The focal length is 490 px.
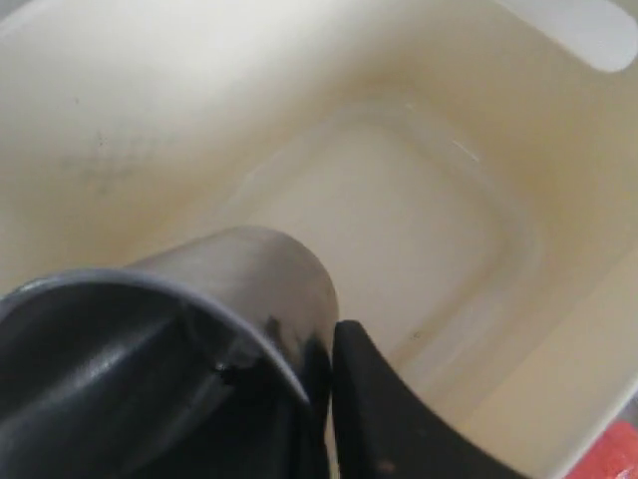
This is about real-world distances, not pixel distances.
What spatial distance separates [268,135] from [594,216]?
161 millimetres

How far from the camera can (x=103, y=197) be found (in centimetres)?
20.8

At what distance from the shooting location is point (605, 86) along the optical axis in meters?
0.18

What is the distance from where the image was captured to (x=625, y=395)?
101 mm

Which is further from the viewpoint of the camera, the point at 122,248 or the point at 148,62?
the point at 122,248

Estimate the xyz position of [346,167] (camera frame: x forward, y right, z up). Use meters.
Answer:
(0.273, 0.017, 0.029)

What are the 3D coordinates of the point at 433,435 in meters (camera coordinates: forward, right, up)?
(0.072, 0.017, -0.031)

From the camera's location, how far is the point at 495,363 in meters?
0.23

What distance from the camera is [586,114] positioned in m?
0.20

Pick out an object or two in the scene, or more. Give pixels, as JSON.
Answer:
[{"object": "cup", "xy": [250, 269]}]

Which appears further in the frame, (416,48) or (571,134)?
(416,48)

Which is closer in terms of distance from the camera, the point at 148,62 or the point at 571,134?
the point at 148,62

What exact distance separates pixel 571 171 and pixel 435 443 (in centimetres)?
18.6

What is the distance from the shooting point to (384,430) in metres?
0.07

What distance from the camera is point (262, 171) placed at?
27.3 centimetres

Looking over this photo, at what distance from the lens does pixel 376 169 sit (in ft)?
0.89

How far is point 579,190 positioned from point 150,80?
0.19m

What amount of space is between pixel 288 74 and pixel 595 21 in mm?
131
